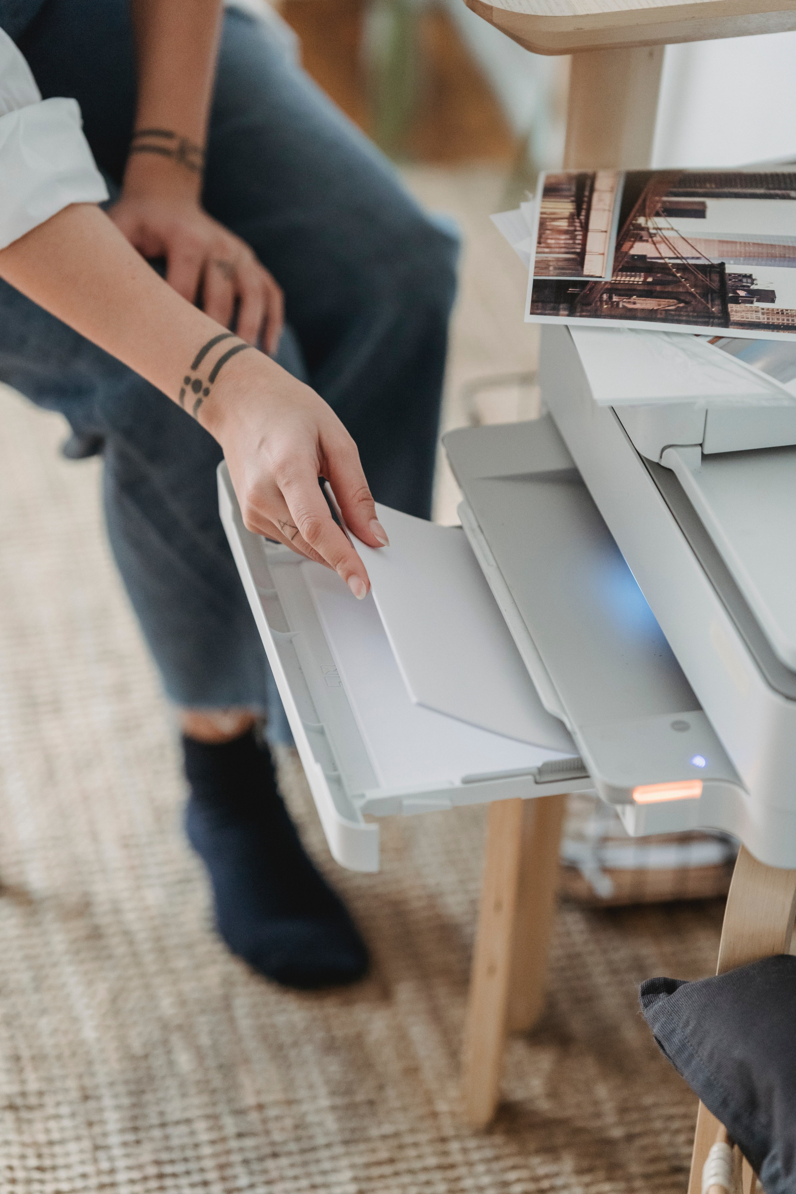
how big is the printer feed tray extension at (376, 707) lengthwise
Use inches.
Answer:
9.0 inches.
